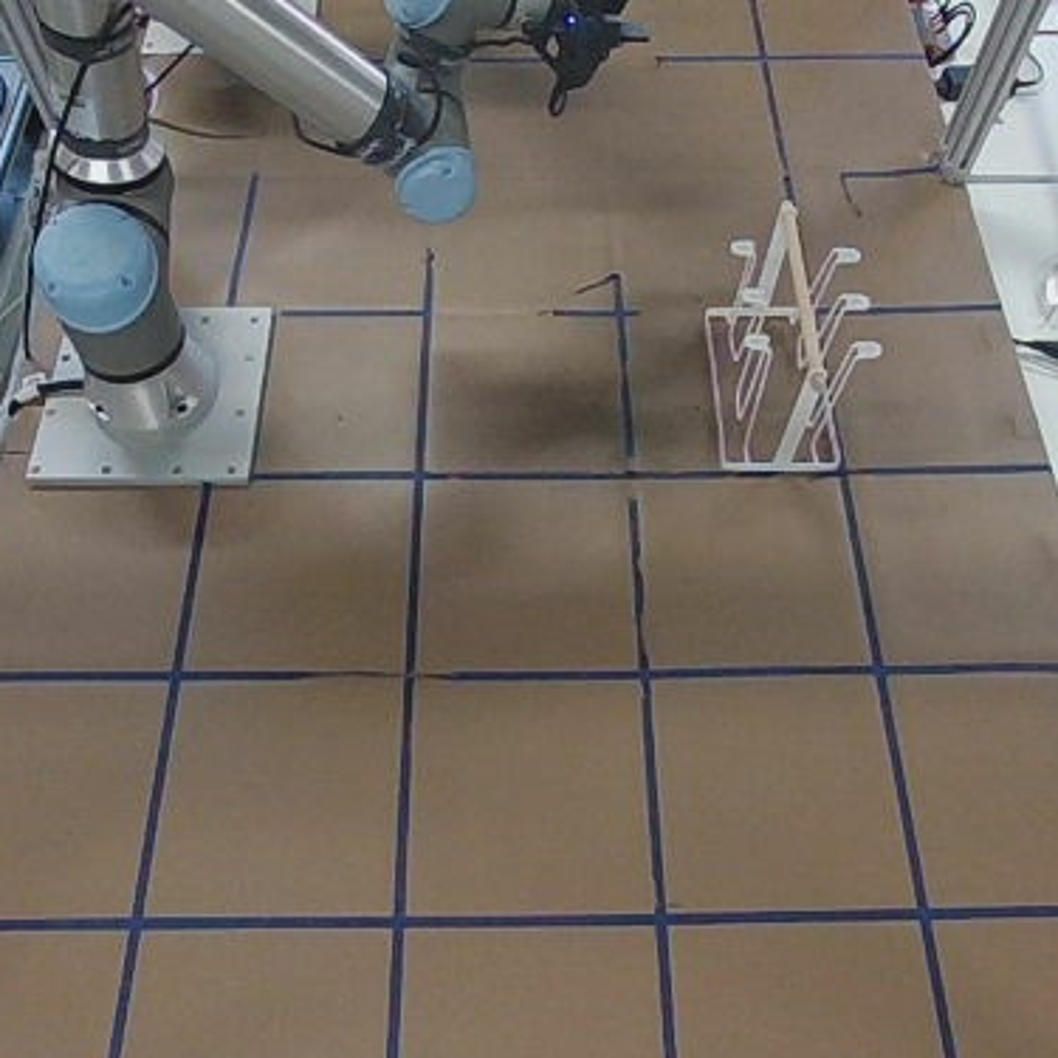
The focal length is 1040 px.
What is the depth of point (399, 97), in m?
0.92
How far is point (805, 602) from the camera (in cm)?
109.9
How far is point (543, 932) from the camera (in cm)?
93.9
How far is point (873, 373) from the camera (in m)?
1.25
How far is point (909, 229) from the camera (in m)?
1.36
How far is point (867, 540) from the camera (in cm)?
113.3
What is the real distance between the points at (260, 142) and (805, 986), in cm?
123.7
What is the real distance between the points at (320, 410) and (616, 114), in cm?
63.2
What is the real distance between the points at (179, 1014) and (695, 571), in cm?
65.0
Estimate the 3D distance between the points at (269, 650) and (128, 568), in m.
0.19
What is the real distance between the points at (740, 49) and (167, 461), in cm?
103.6
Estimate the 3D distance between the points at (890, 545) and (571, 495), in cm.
35.0
